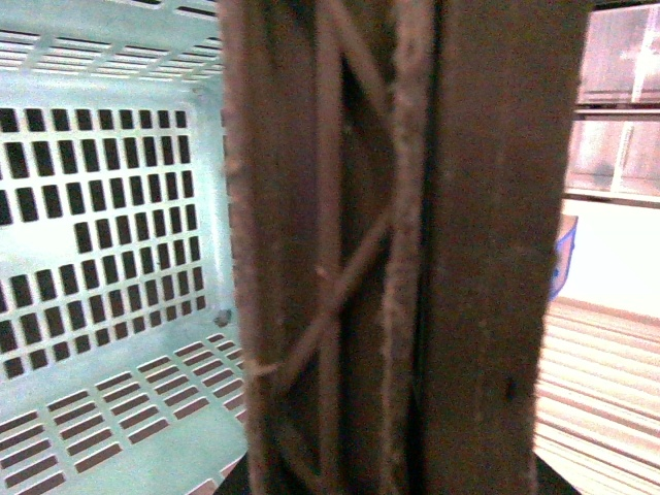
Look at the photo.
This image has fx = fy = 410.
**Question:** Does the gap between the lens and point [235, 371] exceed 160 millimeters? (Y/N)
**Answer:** Y

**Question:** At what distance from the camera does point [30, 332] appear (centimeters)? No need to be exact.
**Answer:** roughly 26 centimeters

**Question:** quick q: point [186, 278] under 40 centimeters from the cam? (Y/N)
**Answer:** Y

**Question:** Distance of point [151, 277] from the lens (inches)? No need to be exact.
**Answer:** roughly 12 inches

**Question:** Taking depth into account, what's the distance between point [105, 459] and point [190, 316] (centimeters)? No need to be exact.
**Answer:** roughly 13 centimeters

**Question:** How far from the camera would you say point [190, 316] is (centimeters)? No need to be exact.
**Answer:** roughly 34 centimeters

